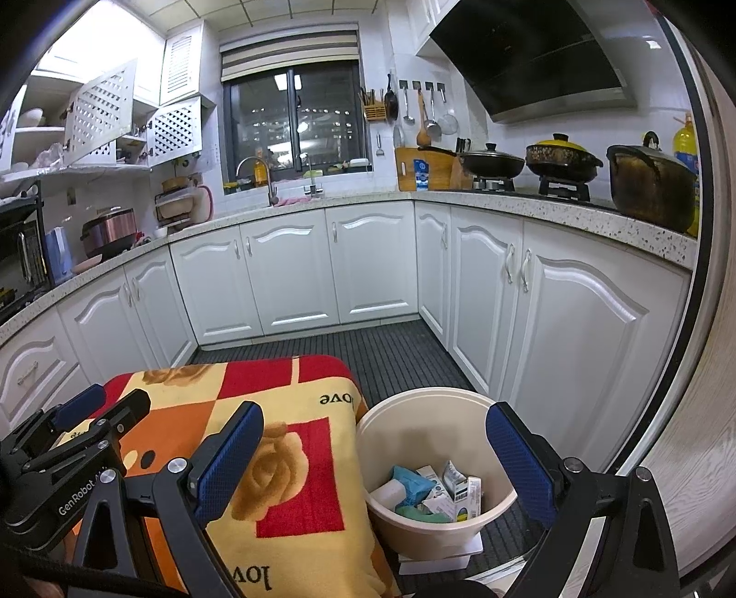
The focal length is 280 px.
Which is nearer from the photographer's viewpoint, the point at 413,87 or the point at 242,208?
the point at 413,87

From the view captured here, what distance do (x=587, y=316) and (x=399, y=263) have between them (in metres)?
1.167

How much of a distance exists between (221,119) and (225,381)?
2057mm

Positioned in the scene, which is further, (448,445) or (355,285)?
(355,285)

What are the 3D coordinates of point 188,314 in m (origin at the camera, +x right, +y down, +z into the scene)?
(-1.089, -0.072, 1.450)

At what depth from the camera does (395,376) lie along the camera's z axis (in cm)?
124.4

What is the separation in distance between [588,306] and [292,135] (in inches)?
82.29

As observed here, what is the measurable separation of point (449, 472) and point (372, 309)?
3.894ft

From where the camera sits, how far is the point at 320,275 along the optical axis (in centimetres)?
148.9

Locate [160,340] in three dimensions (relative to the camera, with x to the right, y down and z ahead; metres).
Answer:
(-1.040, 0.065, 1.130)

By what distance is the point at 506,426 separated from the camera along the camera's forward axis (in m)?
0.096

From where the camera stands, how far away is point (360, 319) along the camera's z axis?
1.636 metres

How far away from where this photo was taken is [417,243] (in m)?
1.465

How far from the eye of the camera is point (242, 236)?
1320 mm

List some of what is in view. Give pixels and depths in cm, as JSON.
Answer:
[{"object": "stone counter", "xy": [552, 203], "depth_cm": 44.0}, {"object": "cream bucket", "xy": [405, 529], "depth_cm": 27.2}]

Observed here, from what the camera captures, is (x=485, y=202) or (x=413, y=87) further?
(x=413, y=87)

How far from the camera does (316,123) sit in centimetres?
167.4

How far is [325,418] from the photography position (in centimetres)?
35.1
